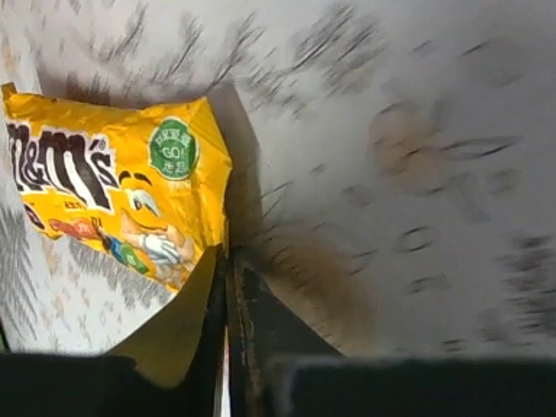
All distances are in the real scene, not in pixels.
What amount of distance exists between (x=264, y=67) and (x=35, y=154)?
0.100m

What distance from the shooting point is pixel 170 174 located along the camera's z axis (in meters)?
0.144

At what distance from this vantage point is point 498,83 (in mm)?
91

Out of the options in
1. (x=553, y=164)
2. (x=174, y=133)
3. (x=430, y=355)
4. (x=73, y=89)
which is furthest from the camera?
(x=73, y=89)

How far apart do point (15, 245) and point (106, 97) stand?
0.168 m

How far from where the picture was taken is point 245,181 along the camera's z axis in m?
0.144

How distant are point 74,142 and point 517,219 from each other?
0.415ft

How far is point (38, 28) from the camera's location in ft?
0.696

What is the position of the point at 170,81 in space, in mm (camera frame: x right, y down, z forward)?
(-30, -36, 156)

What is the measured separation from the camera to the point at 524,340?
10.1 centimetres

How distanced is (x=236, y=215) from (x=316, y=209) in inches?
1.16

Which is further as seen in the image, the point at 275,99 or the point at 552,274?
the point at 275,99

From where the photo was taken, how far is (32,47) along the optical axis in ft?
0.724

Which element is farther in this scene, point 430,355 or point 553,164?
point 430,355

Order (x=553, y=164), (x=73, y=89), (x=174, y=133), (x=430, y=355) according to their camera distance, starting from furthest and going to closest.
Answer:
1. (x=73, y=89)
2. (x=174, y=133)
3. (x=430, y=355)
4. (x=553, y=164)

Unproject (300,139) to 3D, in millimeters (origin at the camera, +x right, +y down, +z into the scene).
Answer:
(5, -15, 126)

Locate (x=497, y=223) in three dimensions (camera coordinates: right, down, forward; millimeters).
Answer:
(37, 2, 98)

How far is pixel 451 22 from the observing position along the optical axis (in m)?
0.094

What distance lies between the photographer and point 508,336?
0.337 ft

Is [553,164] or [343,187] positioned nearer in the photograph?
[553,164]

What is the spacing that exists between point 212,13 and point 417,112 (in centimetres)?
6.0

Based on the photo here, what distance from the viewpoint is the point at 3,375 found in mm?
33

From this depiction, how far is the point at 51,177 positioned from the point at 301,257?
0.314 ft
